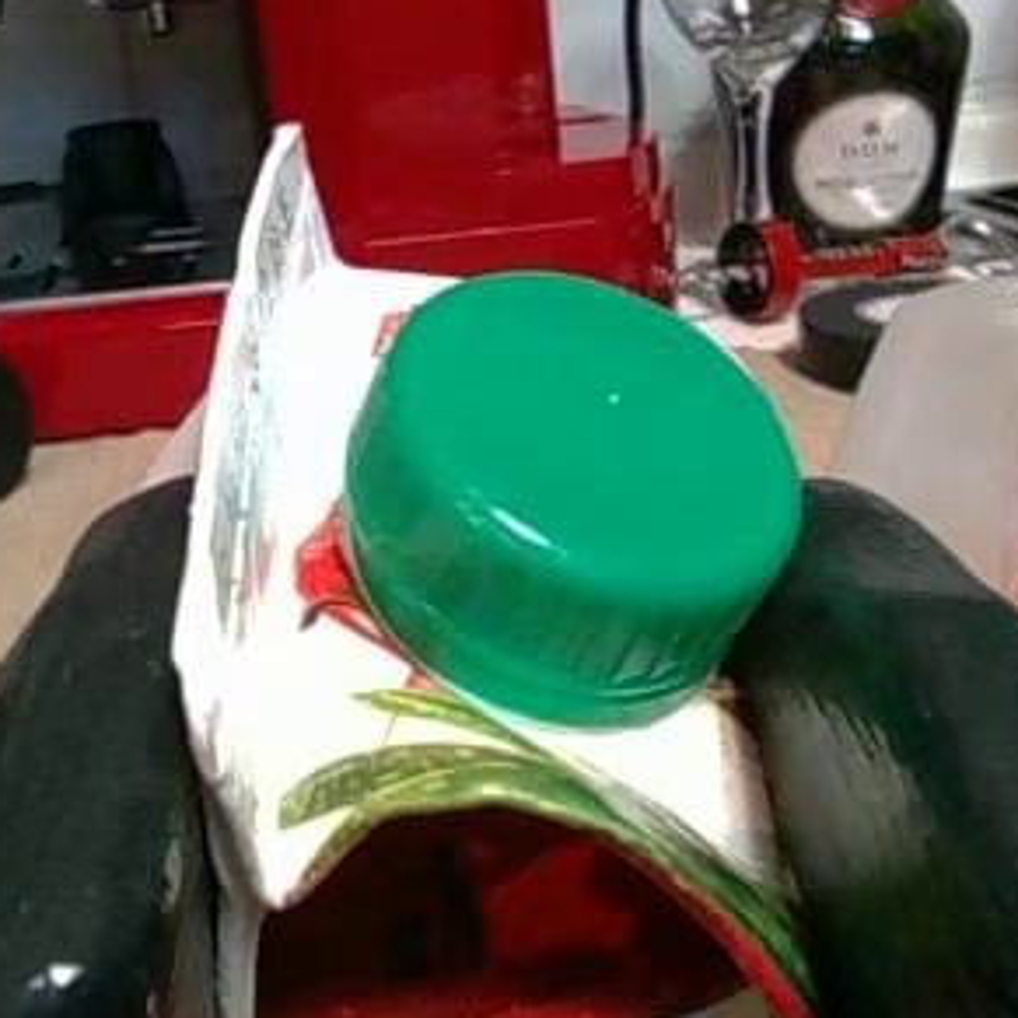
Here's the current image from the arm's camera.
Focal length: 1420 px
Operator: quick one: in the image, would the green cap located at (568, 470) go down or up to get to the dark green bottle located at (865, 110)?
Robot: Up.
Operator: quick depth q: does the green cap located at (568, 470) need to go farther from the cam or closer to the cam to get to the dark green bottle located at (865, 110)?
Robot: Farther.
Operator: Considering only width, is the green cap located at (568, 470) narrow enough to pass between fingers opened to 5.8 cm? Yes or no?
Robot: Yes.
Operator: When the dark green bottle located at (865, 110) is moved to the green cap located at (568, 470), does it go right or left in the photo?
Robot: Left.
